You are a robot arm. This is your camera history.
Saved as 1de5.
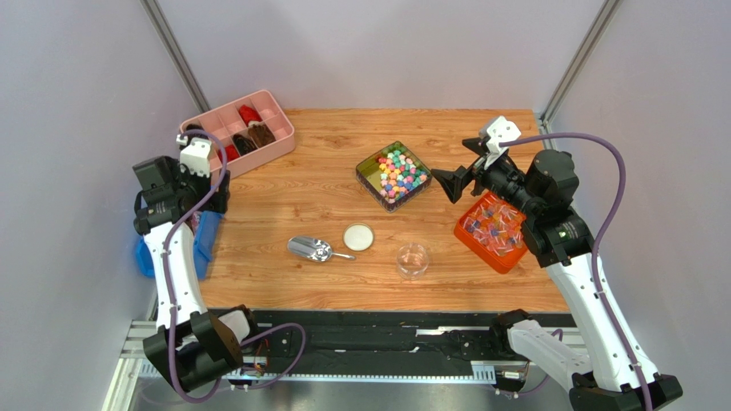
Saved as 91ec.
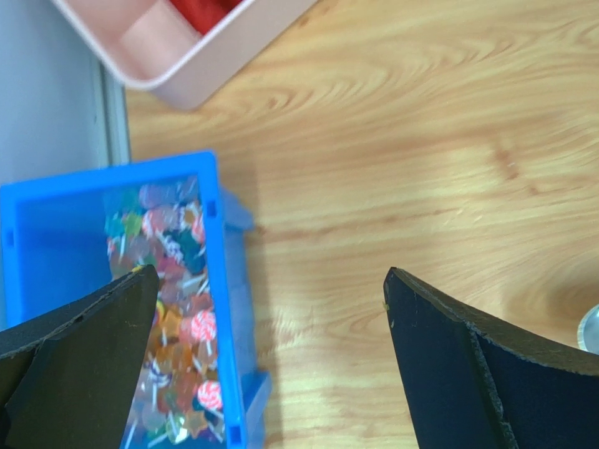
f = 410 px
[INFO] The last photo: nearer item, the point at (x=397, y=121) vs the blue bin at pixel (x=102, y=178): The blue bin at pixel (x=102, y=178).
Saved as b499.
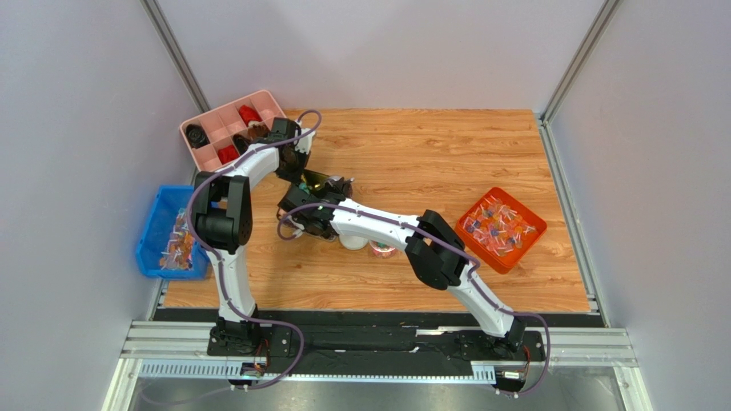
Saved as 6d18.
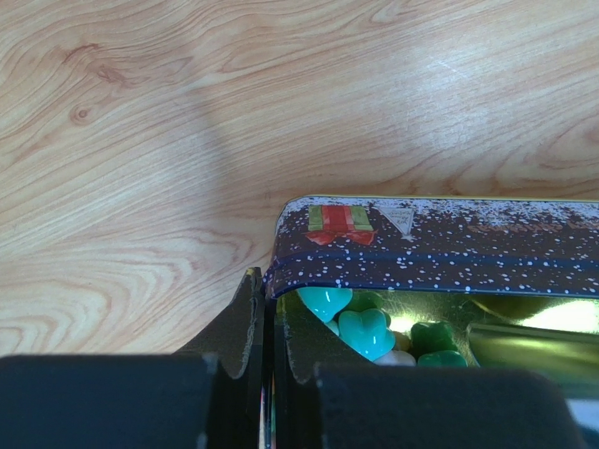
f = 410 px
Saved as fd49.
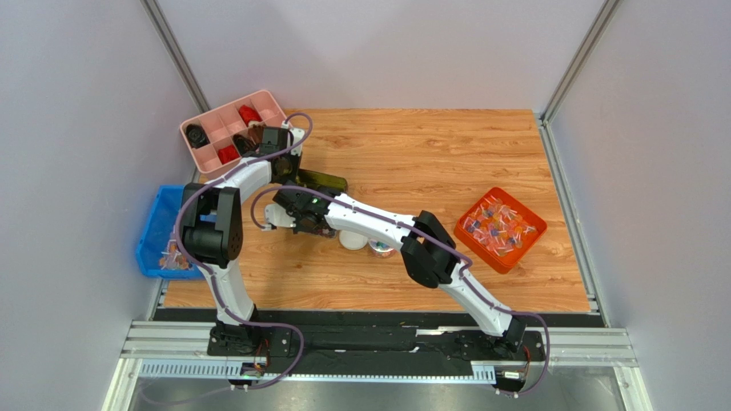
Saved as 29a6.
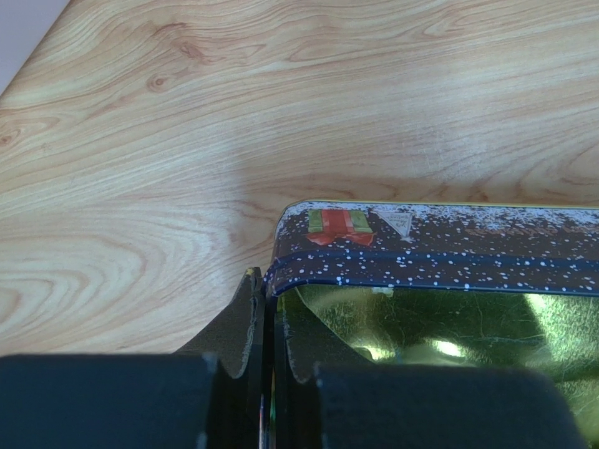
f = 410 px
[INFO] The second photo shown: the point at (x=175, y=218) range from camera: 34.7 cm.
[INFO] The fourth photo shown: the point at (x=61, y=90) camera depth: 14.3 cm.
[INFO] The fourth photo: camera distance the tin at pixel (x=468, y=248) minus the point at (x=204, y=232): -5.8 cm.
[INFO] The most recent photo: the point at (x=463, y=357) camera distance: 19.0 cm.
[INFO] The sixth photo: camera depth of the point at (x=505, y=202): 18.0 cm.
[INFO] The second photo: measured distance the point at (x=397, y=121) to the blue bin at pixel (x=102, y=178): 23.8 cm.
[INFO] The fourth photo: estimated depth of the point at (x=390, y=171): 15.9 cm.
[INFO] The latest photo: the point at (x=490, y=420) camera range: 3.1 cm.
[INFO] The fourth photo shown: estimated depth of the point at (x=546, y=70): 14.8 cm.
